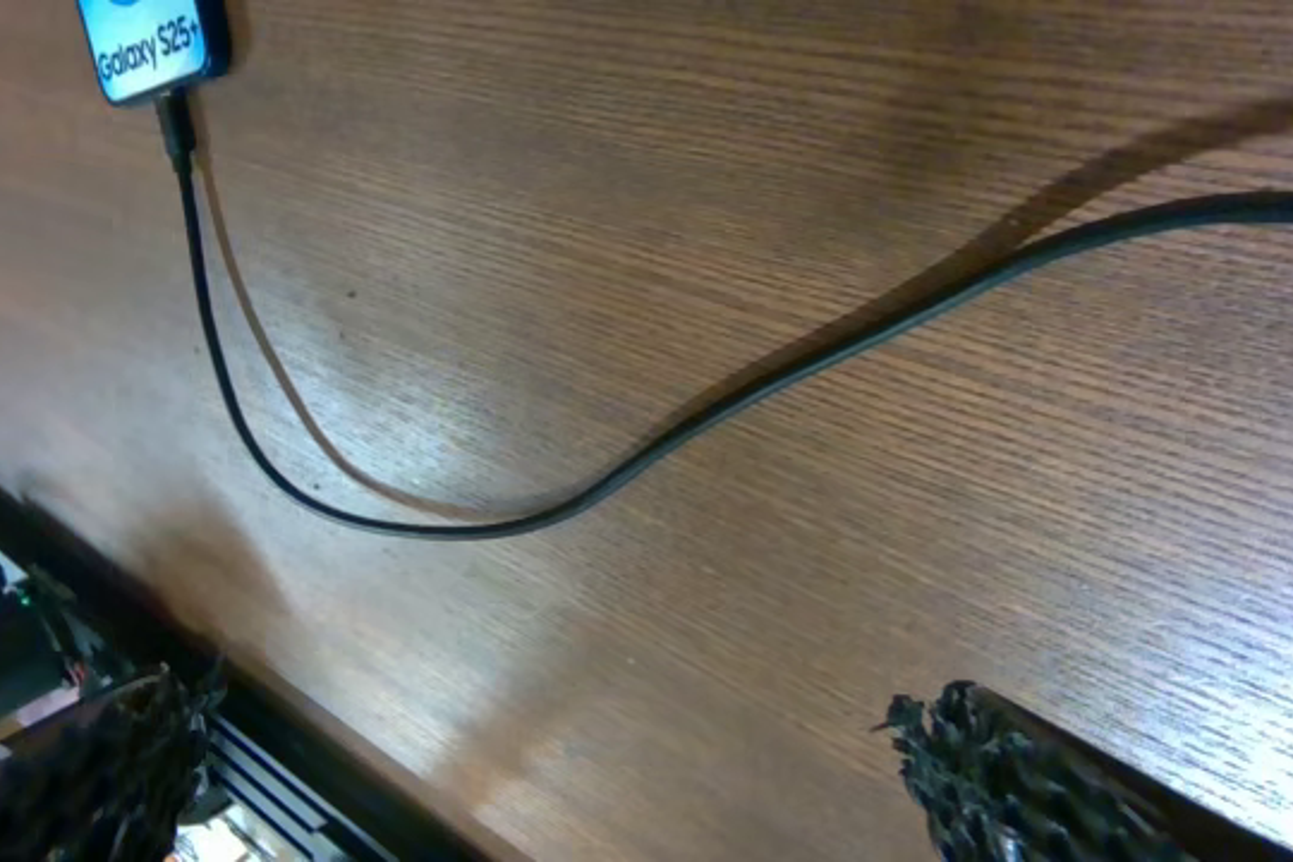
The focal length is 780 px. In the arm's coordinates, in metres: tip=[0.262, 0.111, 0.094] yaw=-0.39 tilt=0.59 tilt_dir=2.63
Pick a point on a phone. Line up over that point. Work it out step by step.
Phone: pixel (159, 44)
Where the gripper would land: (827, 441)
Offset right in the image ≈ -0.233 m
Offset up in the image ≈ 0.094 m
Image right, in the arm's axes = (cos(yaw), sin(yaw)) = (cos(-0.39), sin(-0.39)) = (0.925, -0.380)
Image up, in the arm's axes = (-sin(yaw), cos(yaw)) = (0.380, 0.925)
Move = offset right * image right + offset up * image up = -0.233 * (0.925, -0.380) + 0.094 * (0.380, 0.925) = (-0.180, 0.175) m
Target = tip + move = (0.262, 0.111) + (-0.180, 0.175) = (0.082, 0.286) m
Distance to move = sqrt((-0.180)^2 + 0.175^2) = 0.251 m
Lined up already (within 0.02 m)? 0.251 >= 0.02, so no
